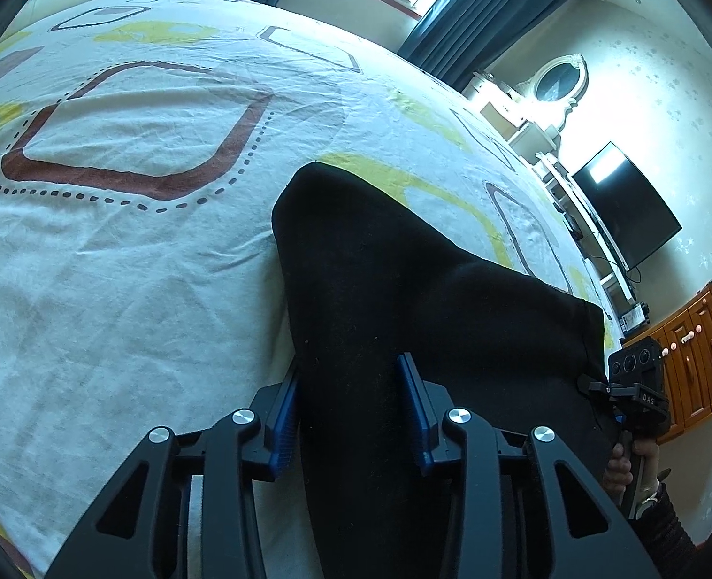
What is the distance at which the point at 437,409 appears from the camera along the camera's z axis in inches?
3.18

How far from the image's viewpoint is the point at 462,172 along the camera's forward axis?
0.40m

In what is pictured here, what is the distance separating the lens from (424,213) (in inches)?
10.27

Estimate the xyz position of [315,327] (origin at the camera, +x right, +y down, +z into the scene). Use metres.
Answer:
(-0.015, 0.014, 0.109)

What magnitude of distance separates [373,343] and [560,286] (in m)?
0.45

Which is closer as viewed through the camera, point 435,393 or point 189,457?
point 189,457

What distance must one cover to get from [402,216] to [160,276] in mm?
124

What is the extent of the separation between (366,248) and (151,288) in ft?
0.33

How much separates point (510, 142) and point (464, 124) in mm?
1630

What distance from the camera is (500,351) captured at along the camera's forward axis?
0.15 metres

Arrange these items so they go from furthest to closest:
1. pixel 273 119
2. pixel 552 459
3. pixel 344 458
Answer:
pixel 273 119, pixel 344 458, pixel 552 459

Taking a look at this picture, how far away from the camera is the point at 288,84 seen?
286 millimetres

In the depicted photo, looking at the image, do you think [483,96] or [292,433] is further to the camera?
[483,96]

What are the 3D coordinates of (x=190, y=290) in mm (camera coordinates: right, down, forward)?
(-76, 0, 118)

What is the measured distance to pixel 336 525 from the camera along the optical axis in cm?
7.6

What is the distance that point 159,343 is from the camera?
0.10 metres

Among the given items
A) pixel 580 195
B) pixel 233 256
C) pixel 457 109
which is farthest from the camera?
pixel 580 195

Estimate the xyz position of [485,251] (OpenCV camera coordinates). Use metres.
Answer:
(0.141, -0.041, 0.292)

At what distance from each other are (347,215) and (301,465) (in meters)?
0.11

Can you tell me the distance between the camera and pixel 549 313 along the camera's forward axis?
0.621 ft

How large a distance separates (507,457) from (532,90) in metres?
3.31

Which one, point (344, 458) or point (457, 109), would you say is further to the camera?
point (457, 109)

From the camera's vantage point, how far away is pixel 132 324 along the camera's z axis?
0.10m
